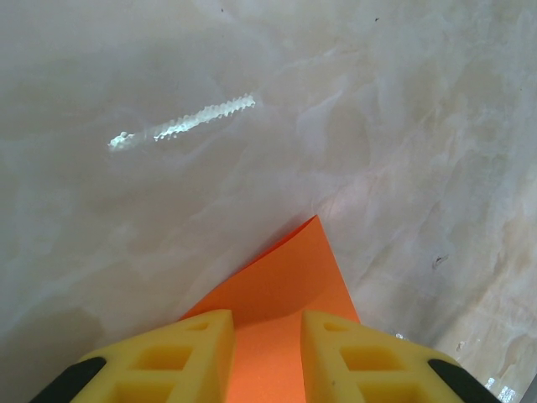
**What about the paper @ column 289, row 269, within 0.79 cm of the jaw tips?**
No

